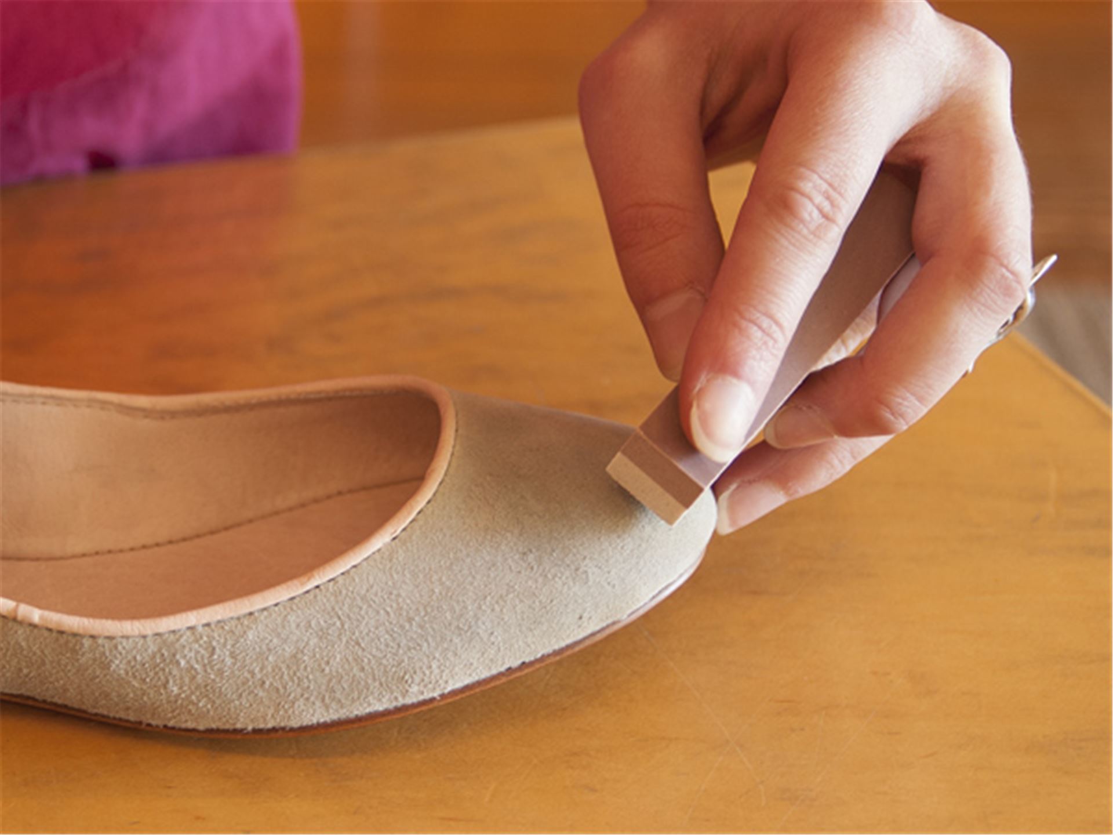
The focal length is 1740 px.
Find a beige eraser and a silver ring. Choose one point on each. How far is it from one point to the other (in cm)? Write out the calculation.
Beige eraser: pixel (810, 342), depth ~ 32.3 cm
Silver ring: pixel (1024, 304), depth ~ 32.8 cm
Offset across the image ~ 4.2 cm
Depth offset = 32.8 - 32.3 = 0.5 cm
Straight-line distance = sqrt(offset across the image**2 + depth offset**2) = sqrt(4.2**2 + 0.5**2) = 4.2 cm
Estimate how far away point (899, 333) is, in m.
0.315
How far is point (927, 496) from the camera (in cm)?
39.0
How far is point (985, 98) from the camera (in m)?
0.330
